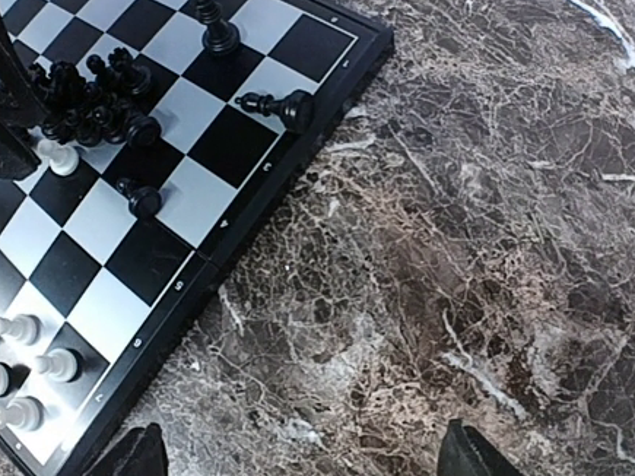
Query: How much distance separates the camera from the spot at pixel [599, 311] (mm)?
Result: It's 206 millimeters away.
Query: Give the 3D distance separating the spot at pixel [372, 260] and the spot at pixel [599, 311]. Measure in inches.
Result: Approximately 4.3 inches.
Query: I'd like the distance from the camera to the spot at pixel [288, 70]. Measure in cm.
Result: Around 23.1 centimeters.
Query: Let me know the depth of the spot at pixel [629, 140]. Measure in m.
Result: Looks like 0.223 meters.
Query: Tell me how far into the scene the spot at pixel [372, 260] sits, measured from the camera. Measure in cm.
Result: Around 22.2 centimeters.
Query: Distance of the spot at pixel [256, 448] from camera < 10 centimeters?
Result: No.
